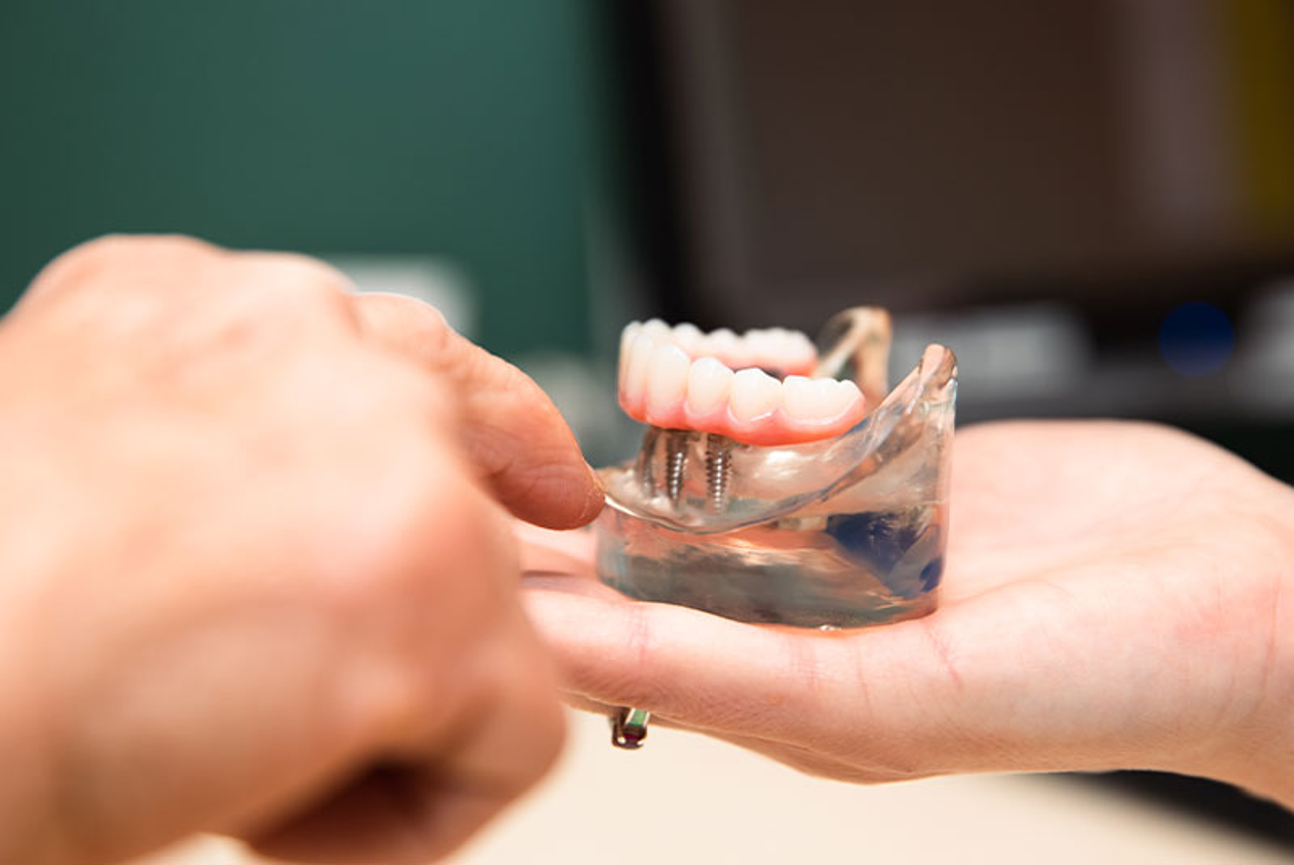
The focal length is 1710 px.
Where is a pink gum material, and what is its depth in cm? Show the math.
Pixel: (749, 430)
Endpoints: (620, 405), (849, 427)
Size in the image = sqrt((849 - 620)**2 + (427 - 405)**2) = 230 px
Real size ~ 4.0 cm
Depth = focal length * real size / size in the image = 1710 * 4.0 / 230 = 29.7 cm
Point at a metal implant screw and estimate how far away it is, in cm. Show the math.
Pixel: (717, 471)
Endpoints: (717, 513), (718, 435)
Size in the image = sqrt((718 - 717)**2 + (513 - 435)**2) = 78 px
Real size ~ 1.3 cm
Depth = focal length * real size / size in the image = 1710 * 1.3 / 78 = 28.5 cm
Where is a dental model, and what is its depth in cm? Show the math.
Pixel: (780, 479)
Endpoints: (599, 518), (951, 437)
Size in the image = sqrt((951 - 599)**2 + (518 - 437)**2) = 361 px
Real size ~ 6.1 cm
Depth = focal length * real size / size in the image = 1710 * 6.1 / 361 = 28.9 cm
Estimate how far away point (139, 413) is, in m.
0.196
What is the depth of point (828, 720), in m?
0.257
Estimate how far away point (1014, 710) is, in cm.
26.6
